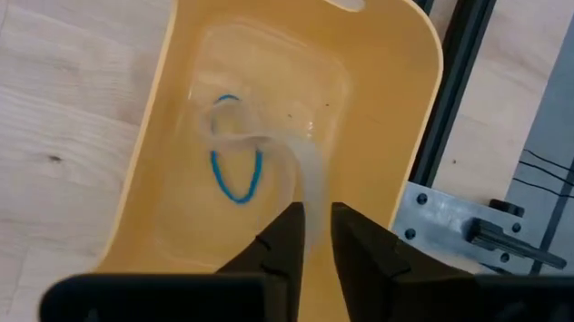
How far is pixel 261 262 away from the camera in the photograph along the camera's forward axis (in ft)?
0.204

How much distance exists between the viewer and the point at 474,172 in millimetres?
276

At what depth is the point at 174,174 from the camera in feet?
0.648

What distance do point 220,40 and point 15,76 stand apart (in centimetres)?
11.9

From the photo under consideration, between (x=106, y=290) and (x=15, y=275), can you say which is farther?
(x=15, y=275)

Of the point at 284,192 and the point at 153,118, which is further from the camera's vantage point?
the point at 284,192

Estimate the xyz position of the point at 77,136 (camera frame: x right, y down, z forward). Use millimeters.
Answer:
(-130, -15, 181)

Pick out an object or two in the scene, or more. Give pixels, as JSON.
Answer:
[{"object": "pale tan band", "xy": [269, 151]}, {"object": "blue rubber band", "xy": [236, 176]}]

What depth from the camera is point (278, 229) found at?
0.080 m

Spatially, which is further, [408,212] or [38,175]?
[408,212]

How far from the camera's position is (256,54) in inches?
7.96

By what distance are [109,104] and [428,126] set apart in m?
0.236

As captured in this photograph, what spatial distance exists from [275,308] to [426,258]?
0.040 meters

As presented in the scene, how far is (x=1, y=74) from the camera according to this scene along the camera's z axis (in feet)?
0.545

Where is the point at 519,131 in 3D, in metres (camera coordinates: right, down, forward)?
(0.228, -0.029, 0.285)

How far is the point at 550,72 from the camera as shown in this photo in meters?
0.285

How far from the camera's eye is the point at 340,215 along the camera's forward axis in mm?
92

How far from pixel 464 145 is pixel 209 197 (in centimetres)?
22.9
